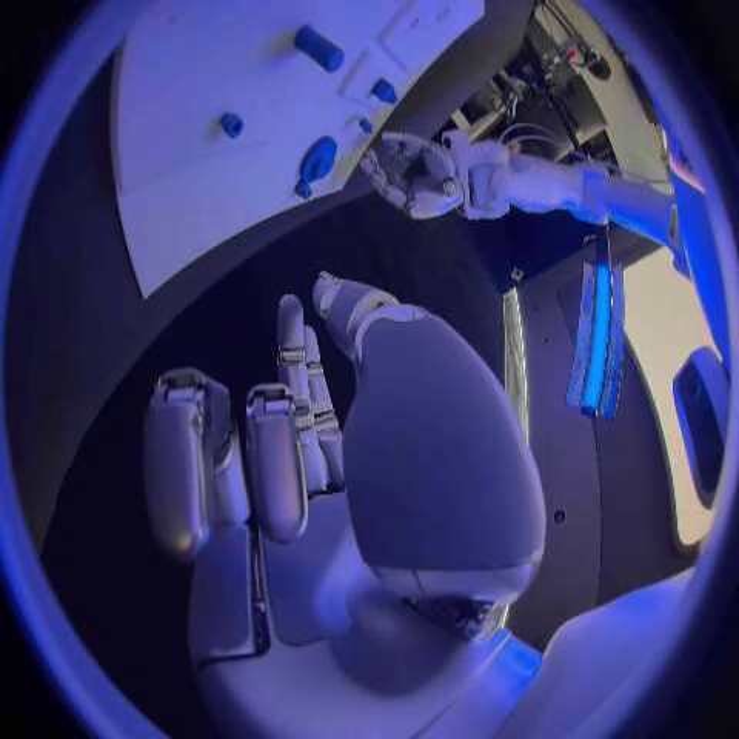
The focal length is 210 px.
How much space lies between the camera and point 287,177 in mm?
216

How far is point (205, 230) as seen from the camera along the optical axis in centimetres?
16.0

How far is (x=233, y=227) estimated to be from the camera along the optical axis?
0.653 ft

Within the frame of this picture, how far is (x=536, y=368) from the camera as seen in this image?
5.686 feet

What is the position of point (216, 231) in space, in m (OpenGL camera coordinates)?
(-0.166, 0.121, -0.177)

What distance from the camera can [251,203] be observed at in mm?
199

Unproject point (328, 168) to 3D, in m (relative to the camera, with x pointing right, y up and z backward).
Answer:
(-0.052, 0.228, -0.243)

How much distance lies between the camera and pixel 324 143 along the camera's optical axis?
20.6cm

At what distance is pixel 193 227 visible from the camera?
142mm

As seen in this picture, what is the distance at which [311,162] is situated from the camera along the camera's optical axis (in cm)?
21.5

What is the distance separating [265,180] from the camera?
7.41 inches
